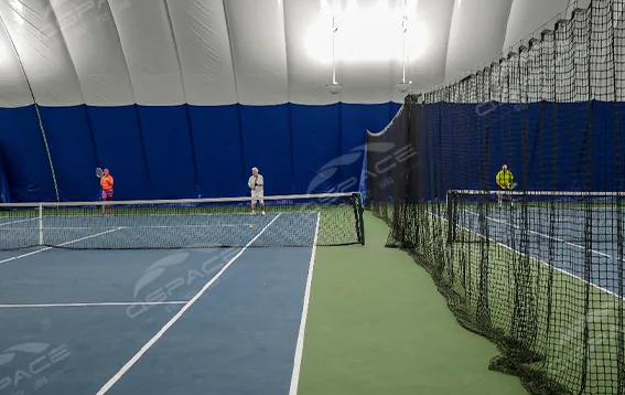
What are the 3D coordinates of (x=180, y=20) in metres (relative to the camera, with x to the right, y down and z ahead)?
(-4.49, -6.03, 20.03)

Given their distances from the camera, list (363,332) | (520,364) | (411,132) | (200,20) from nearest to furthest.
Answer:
(520,364), (363,332), (411,132), (200,20)

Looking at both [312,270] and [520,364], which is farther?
[312,270]

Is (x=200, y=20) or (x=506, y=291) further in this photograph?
(x=200, y=20)

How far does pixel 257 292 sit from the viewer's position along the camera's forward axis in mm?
8341

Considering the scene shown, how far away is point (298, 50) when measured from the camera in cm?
2115

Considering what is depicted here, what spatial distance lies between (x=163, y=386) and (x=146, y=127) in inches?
760

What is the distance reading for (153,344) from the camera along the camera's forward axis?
6203 millimetres

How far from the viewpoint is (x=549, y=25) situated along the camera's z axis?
21.4 metres

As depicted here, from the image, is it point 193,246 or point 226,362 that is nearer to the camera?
point 226,362

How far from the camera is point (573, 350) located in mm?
5562

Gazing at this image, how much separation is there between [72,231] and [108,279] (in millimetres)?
8171

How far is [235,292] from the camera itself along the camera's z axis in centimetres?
841

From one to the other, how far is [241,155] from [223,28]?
5.28 meters

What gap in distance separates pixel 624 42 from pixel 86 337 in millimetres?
20239

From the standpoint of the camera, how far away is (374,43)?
21.0 m

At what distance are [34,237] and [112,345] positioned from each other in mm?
10829

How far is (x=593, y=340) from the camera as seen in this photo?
5.80 metres

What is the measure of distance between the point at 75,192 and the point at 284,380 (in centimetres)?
2113

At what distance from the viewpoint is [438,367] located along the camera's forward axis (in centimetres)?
524

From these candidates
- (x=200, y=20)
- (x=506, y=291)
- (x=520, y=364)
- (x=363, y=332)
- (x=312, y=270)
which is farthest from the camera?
(x=200, y=20)

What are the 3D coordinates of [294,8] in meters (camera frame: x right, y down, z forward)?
(-0.60, -6.47, 19.89)

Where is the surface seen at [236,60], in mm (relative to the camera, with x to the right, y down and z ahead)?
(-2768, -5025, 21457)
